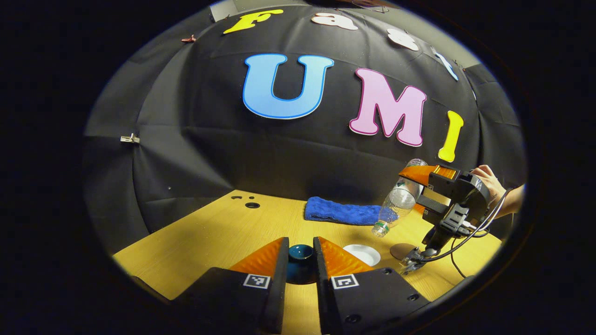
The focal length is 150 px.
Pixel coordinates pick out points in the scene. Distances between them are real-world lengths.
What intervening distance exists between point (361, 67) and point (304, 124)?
35.9cm

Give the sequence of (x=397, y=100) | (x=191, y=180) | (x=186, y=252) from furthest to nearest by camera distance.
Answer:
(x=191, y=180)
(x=397, y=100)
(x=186, y=252)

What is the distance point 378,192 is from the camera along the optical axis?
1.861 ft

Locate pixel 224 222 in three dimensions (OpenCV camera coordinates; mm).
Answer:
(-205, 164, 360)

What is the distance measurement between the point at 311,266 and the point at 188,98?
2.424 feet

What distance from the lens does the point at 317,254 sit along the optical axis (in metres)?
0.102

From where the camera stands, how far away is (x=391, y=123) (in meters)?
0.458

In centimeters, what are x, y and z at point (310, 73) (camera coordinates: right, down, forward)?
(4.6, -39.3, 42.1)

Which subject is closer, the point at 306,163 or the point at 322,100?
the point at 322,100

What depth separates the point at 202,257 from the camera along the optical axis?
0.197 metres

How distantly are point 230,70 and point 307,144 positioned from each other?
0.465 metres

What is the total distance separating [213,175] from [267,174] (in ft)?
0.828

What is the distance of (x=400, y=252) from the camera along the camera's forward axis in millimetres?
250

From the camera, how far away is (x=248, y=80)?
16.75 inches

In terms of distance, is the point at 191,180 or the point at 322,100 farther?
the point at 191,180

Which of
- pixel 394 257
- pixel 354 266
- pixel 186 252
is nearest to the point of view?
pixel 354 266

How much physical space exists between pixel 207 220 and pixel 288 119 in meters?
0.447

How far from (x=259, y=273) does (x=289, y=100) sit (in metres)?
0.518

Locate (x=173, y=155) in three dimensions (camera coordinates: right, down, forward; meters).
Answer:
(-0.537, -0.075, 0.475)

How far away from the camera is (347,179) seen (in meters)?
0.556

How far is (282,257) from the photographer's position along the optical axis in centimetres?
9.9

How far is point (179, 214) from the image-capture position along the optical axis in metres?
0.484

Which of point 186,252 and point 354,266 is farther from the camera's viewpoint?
point 186,252
